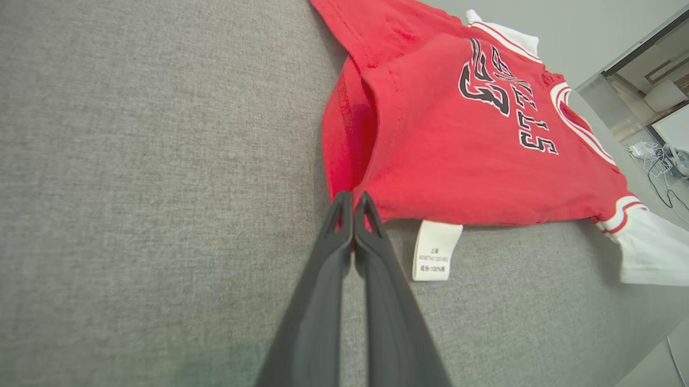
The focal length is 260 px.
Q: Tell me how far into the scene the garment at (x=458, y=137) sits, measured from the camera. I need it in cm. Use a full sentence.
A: The distance between the lens and the garment at (x=458, y=137) is 19.9 centimeters.
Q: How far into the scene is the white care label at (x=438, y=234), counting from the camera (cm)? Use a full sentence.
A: The distance between the lens and the white care label at (x=438, y=234) is 15.1 centimeters.
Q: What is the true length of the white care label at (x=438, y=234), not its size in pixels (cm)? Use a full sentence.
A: A ruler laid along the white care label at (x=438, y=234) would read about 3.5 centimeters.
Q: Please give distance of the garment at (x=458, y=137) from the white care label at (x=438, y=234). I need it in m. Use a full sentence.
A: The vector from the garment at (x=458, y=137) to the white care label at (x=438, y=234) has a length of 0.087 meters.
